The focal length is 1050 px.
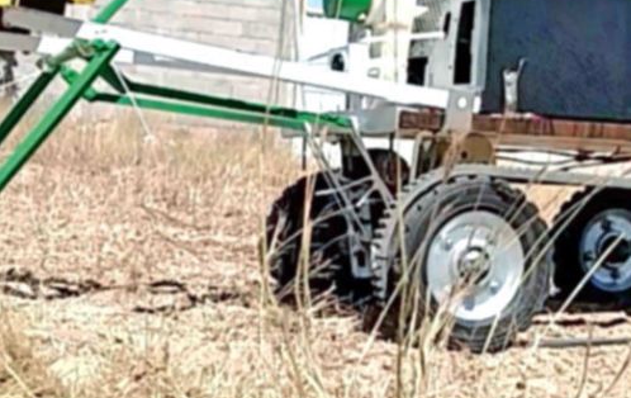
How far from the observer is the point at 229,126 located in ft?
22.3

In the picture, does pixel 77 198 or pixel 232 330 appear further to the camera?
pixel 77 198

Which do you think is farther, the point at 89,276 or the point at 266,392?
the point at 89,276

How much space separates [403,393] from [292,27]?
275 centimetres

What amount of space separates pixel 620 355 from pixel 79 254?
9.22 feet

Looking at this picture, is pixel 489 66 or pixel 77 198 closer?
pixel 489 66

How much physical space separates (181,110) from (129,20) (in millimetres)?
6923

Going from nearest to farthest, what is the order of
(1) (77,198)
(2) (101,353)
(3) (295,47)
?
(2) (101,353)
(3) (295,47)
(1) (77,198)

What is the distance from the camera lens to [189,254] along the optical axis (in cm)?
531

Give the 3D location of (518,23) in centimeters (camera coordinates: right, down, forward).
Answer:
(81, -70, 416)

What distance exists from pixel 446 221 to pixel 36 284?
194cm

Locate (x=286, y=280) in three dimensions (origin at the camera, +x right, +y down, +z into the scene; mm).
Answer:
(-126, 360, 4640)

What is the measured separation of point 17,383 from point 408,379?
1.03 meters

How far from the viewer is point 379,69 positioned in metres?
4.43

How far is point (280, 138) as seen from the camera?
4706 mm

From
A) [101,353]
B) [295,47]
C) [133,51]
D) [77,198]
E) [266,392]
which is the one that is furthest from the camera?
[77,198]

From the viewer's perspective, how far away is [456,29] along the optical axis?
435cm

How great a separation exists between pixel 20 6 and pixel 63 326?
3.77 feet

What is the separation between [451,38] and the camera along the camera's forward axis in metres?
4.38

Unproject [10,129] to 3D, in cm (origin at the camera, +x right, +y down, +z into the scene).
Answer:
(-123, -28, 425)

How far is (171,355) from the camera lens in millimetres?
3119

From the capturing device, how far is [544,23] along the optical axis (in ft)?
13.8

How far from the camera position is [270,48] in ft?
36.2
